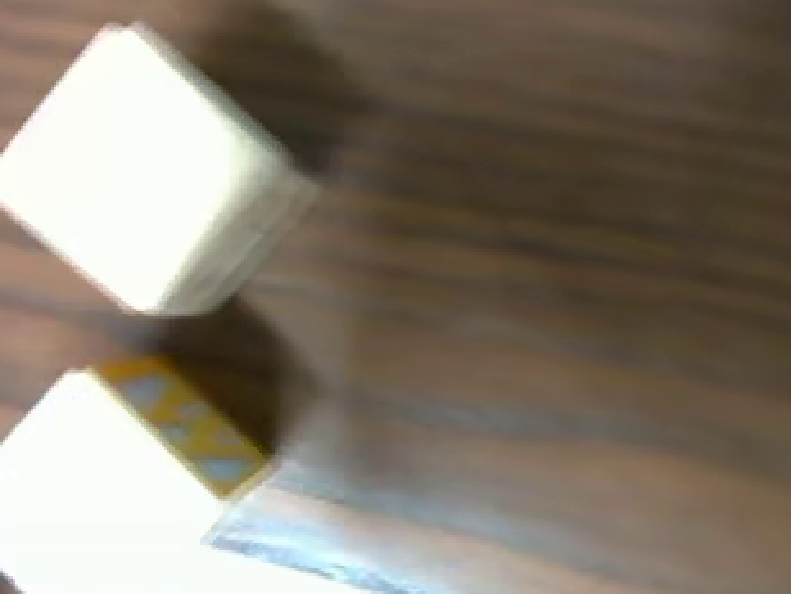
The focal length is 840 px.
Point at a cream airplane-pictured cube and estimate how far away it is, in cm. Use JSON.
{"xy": [139, 173], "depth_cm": 11.6}
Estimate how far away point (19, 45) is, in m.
0.147
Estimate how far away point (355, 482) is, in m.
0.153
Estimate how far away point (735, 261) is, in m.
0.150
